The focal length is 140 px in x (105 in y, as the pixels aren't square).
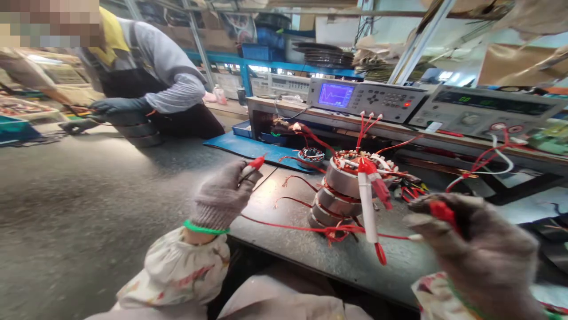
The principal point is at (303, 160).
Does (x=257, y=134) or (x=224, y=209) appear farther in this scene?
(x=257, y=134)

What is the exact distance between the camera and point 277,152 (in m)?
0.674

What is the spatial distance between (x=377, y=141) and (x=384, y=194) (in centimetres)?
60.5

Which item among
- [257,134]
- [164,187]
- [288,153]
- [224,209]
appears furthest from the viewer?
[257,134]

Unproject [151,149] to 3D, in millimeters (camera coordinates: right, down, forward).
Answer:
(-690, -67, 629)

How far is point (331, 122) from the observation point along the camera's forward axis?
56.2 cm

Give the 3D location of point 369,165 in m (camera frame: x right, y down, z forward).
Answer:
(0.087, 0.008, 0.184)

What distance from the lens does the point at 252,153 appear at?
0.659 m

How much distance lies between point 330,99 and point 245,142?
51.1cm

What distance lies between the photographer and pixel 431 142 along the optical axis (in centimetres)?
49.1

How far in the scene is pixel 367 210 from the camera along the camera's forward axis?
176 mm

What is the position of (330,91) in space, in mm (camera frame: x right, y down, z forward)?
(104, -350, 535)

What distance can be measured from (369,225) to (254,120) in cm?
74.8

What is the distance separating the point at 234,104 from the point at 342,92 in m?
1.440

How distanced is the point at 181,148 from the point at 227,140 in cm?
20.3

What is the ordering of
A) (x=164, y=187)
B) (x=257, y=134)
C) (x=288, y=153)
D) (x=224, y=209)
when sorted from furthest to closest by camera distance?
(x=257, y=134)
(x=288, y=153)
(x=164, y=187)
(x=224, y=209)

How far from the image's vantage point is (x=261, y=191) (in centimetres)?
48.8

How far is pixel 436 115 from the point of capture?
480 millimetres

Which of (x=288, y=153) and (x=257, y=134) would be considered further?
(x=257, y=134)

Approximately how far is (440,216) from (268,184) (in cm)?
47.4

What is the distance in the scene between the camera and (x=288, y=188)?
52.9cm

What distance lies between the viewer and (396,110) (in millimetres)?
490
